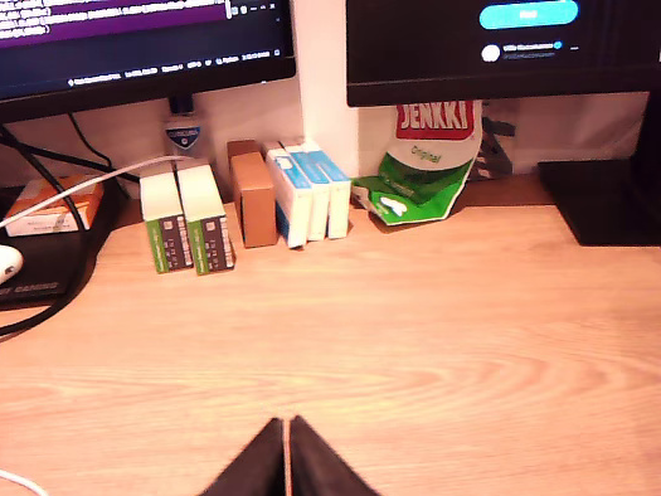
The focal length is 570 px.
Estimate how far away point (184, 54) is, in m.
0.48
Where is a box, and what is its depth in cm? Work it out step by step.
Position in the image: (161, 208)
Edge pixels: (146, 224), (182, 215)
Apparent size = sqrt((182 - 146)**2 + (224 - 215)**2) = 37 px
True size ~ 3.0 cm
Depth = focal length * true size / apparent size = 570 * 3.0 / 37 = 46.2 cm
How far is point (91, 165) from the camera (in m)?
0.59
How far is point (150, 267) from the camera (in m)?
0.49
